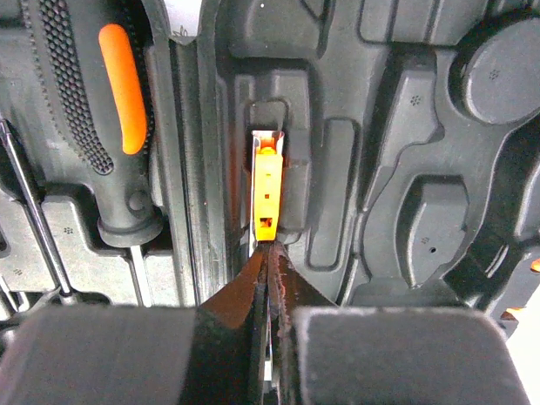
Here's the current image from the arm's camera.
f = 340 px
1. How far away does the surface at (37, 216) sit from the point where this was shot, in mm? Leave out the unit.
132
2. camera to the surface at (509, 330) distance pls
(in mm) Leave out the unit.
165
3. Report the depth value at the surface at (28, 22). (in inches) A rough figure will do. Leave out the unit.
4
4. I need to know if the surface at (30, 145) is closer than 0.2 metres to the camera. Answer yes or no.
Yes
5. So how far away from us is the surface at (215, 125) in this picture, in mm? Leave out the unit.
108
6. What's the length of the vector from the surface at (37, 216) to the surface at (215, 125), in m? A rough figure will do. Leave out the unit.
0.08
